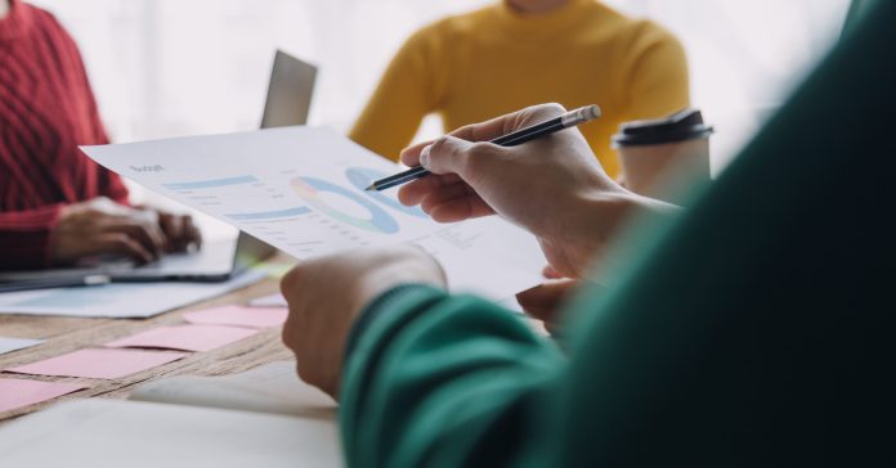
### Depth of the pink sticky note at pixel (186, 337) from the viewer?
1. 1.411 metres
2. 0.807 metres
2.

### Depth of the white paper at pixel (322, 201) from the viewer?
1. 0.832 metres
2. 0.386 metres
1.

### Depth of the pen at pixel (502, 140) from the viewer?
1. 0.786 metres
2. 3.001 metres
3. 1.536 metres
1.

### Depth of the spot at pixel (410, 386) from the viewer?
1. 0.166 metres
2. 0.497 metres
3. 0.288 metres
2.

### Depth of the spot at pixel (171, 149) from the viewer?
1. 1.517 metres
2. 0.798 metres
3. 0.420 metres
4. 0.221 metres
2.

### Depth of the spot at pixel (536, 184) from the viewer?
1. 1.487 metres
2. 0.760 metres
2.

